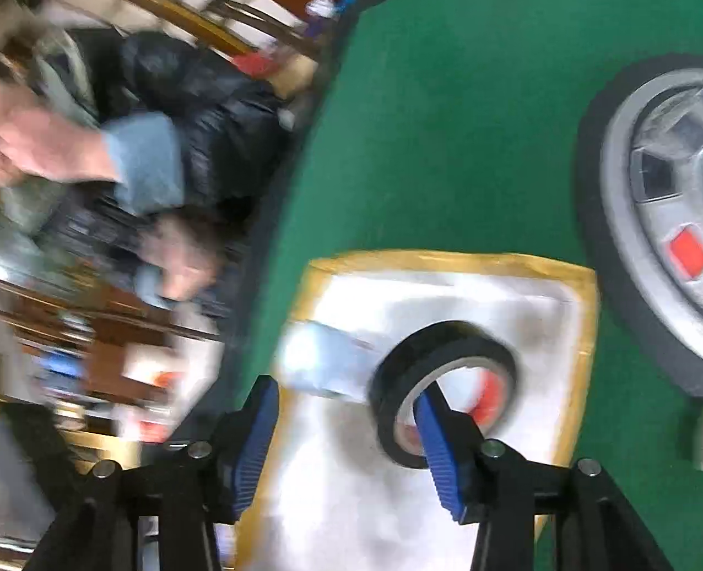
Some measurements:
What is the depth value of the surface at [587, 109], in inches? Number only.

6.3

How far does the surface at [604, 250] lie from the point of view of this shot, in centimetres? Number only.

14.1

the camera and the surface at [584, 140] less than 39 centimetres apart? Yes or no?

yes

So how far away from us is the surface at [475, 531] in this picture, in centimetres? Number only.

13.7

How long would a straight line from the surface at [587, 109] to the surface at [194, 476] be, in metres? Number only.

0.268

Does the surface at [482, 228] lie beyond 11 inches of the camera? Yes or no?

no

